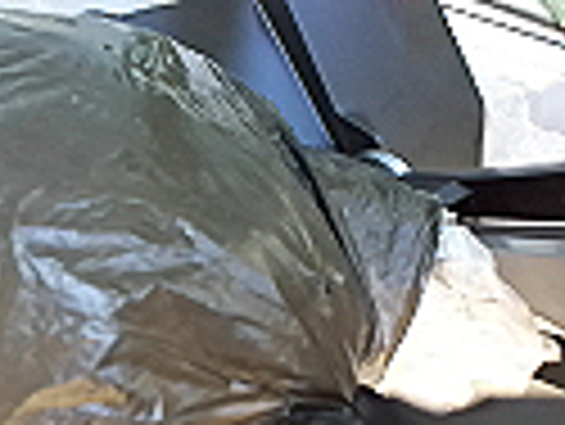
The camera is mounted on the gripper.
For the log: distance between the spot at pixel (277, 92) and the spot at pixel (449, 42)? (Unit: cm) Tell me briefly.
Straight line: 26.4 cm.
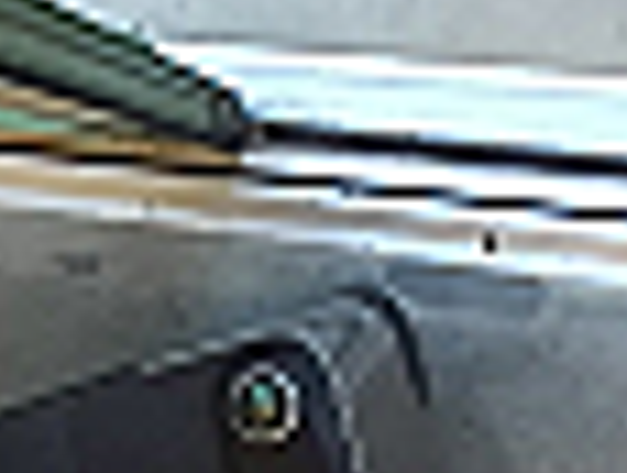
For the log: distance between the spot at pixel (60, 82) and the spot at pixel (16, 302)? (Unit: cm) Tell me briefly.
Straight line: 46.0 cm.
